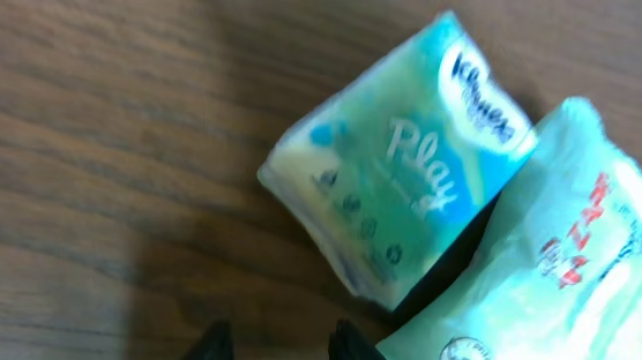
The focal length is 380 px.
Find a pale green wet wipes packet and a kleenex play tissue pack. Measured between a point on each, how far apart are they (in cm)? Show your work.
Pale green wet wipes packet: pixel (536, 287), depth ≈ 10.4 cm
Kleenex play tissue pack: pixel (403, 173), depth ≈ 9.6 cm
Gap across the image ≈ 5.1 cm
Depth gap = 10.4 − 9.6 = 0.8 cm
Total distance = √(gap across the image² + depth gap²) = √(5.1² + 0.8²) = 5.2 cm
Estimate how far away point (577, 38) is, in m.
0.155
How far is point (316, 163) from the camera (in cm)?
9.2
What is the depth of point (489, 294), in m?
0.105
